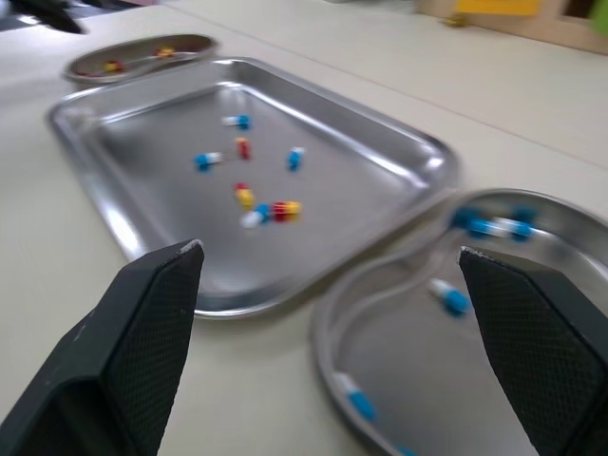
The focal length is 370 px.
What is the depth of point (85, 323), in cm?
6.2
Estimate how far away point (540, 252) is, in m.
0.212
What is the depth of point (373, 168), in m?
0.292
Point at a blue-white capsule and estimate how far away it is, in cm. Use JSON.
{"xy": [357, 398], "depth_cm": 14.3}
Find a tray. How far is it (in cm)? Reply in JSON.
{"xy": [372, 173], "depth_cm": 28.6}
